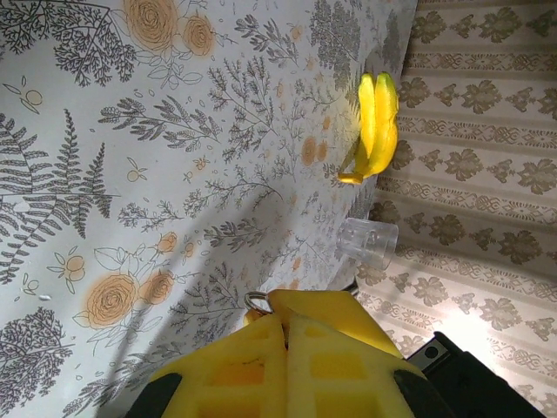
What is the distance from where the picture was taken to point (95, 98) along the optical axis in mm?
199

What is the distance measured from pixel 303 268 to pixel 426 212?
376mm

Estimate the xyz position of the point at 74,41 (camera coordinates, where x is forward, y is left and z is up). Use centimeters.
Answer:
(18.3, 11.3, 9.2)

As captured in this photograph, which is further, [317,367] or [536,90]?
[536,90]

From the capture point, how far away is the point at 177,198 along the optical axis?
10.71 inches

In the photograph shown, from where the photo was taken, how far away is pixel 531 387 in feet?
2.134

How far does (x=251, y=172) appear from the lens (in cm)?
34.8

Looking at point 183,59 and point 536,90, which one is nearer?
point 183,59

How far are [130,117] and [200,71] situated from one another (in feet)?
0.234

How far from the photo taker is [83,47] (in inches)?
7.39

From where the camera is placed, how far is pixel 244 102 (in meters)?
0.314

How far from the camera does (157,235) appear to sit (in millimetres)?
264

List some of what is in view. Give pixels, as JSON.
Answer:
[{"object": "small silver ring", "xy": [257, 302]}]

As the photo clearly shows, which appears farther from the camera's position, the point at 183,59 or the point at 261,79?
the point at 261,79

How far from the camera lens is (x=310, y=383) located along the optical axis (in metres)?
0.061

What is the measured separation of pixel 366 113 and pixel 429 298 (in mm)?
443

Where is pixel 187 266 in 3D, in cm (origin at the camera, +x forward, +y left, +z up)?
(30.1, 8.3, -5.1)

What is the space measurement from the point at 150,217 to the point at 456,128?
683 millimetres
